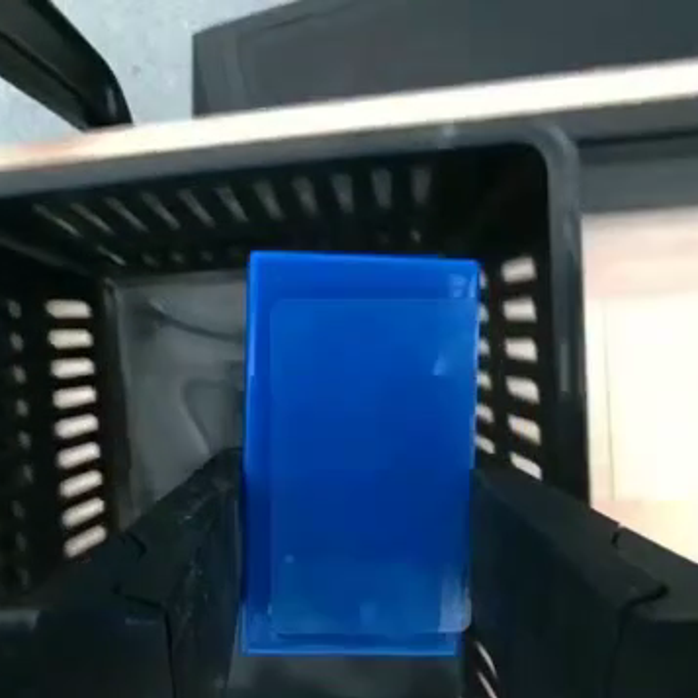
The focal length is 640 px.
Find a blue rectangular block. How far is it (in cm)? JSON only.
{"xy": [362, 450], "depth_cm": 9.2}
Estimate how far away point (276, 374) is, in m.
0.092
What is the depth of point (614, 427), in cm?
14.2
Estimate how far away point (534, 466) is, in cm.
10.9
